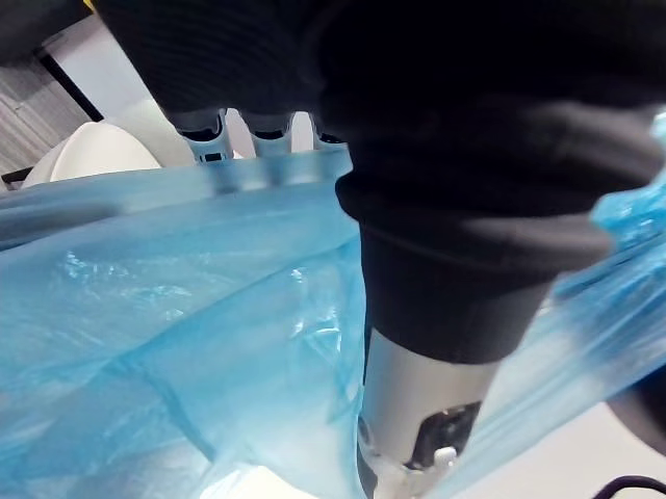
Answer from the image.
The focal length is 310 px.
Prompt: Check whether the distance from the camera to the spot at (x=267, y=29) exceeds 10 centimeters. (yes/no)
Response: no

Prompt: Check whether the distance from the camera to the spot at (x=426, y=477) exceeds 4 centimeters. (yes/no)
Response: yes

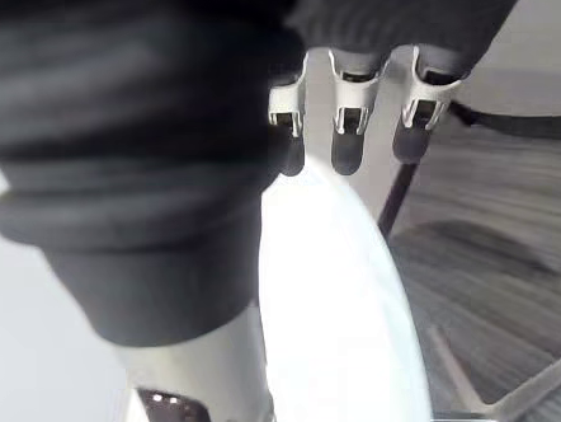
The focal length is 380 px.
Prompt: Check whether the distance from the camera to the spot at (x=372, y=389) exceeds 15 centimeters. (yes/no)
Response: no

Prompt: Check whether the distance from the camera to the spot at (x=382, y=31) exceeds 4 centimeters. (yes/no)
Response: yes

